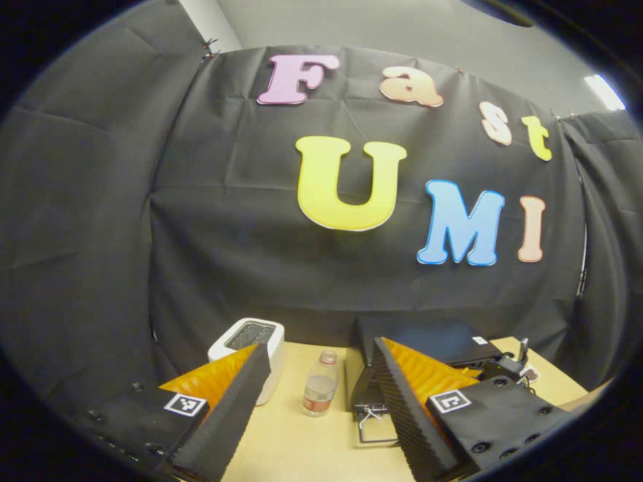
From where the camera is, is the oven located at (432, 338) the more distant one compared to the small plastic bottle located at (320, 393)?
yes

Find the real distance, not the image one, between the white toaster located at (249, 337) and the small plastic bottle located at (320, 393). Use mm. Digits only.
231

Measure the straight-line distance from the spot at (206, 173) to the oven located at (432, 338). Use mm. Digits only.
861

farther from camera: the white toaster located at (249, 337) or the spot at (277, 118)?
spot at (277, 118)

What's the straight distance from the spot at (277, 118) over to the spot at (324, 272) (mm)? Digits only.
599

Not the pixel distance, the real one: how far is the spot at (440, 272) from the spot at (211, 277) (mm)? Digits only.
787

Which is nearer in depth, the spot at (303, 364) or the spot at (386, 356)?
spot at (386, 356)

